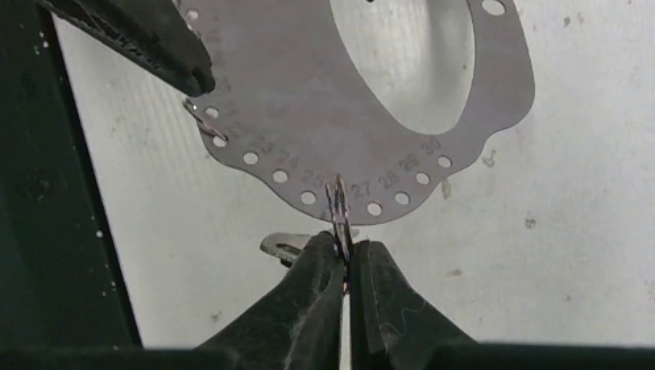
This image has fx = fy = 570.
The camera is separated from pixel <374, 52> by 254 mm.
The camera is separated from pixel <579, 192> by 266 mm.
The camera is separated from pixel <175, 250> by 272 mm.
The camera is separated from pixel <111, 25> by 97 mm.
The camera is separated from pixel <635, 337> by 281 mm.
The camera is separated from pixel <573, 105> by 258 mm.
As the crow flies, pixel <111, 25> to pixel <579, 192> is 232 mm.
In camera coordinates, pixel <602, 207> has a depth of 268 mm.
